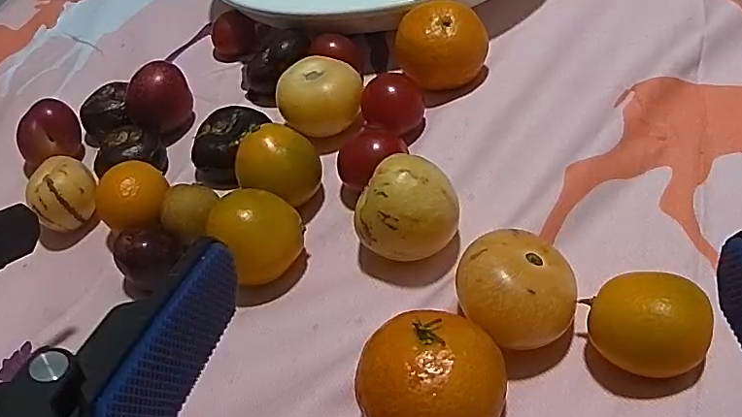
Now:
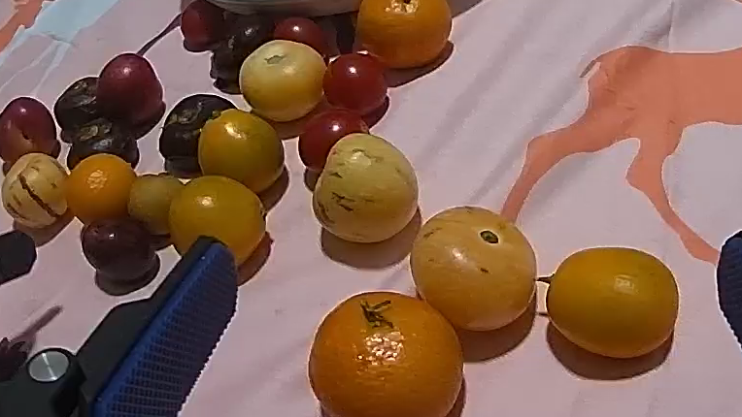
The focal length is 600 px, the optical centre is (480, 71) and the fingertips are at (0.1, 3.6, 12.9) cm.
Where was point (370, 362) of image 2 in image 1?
[422, 379]
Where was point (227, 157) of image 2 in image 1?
[265, 171]
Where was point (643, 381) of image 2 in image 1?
[677, 400]
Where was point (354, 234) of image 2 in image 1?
[395, 252]
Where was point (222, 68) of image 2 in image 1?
[255, 81]
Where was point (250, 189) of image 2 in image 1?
[289, 204]
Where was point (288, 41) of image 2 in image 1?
[326, 57]
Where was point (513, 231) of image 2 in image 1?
[555, 254]
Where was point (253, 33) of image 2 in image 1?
[290, 48]
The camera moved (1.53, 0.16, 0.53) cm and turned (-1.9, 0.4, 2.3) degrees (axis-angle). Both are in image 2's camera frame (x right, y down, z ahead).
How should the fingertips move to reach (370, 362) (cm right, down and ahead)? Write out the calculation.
In image 1: (422, 379)
Lens distortion: too large to triangulate
Estimated depth ≈ 14.4 cm
Right of the camera ≈ -2.9 cm
Down from the camera ≈ 7.7 cm
From the fingertips = (right, down, depth) − fingertips = (-2.9, 7.7, 14.4) − (0.1, 3.6, 12.9) = (-3.0, 4.1, 1.5) cm
Would the fingertips close on that exact spot? no
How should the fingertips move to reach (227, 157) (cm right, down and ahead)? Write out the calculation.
In image 1: (265, 171)
Lens distortion: too large to triangulate
Estimated depth ≈ 22.8 cm
Right of the camera ≈ -10.4 cm
Down from the camera ≈ 3.5 cm
From the fingertips = (right, down, depth) − fingertips = (-10.4, 3.5, 22.8) − (0.1, 3.6, 12.9) = (-10.5, -0.1, 9.9) cm
Would the fingertips close on that exact spot? no
